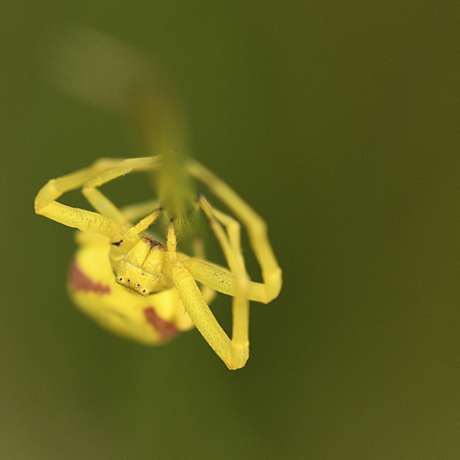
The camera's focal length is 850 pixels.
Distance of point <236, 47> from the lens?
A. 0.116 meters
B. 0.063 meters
B
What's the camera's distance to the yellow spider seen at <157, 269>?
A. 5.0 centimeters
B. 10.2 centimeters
A
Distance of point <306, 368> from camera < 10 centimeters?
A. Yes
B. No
A
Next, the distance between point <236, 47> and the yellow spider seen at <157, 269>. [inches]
0.8 inches
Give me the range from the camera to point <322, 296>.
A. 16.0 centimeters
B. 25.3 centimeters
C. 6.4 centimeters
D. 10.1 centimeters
C
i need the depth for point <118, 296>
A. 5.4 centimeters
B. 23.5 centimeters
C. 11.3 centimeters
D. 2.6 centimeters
A
